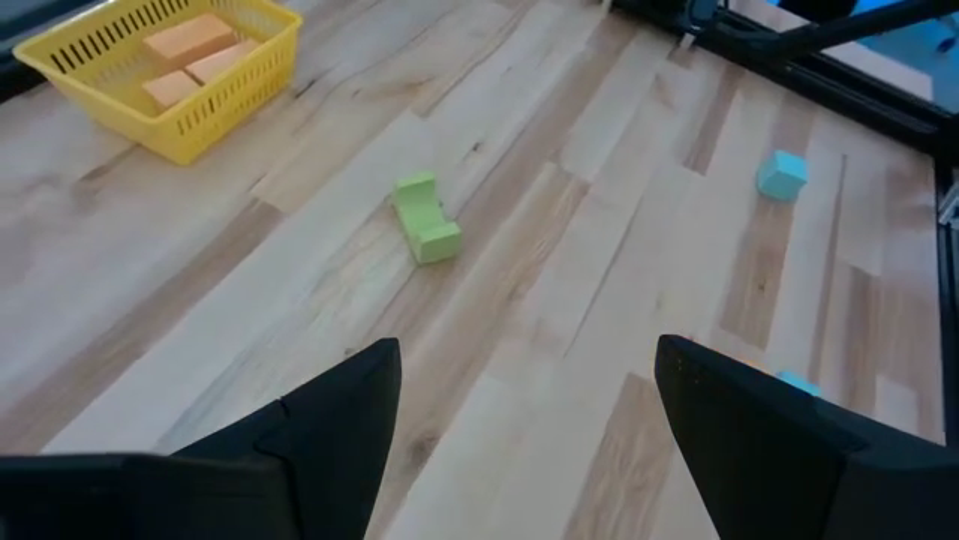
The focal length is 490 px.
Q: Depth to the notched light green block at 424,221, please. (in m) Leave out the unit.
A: 0.354
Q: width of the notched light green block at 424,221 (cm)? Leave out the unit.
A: 3.3
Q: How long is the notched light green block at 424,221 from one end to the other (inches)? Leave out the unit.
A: 2.5
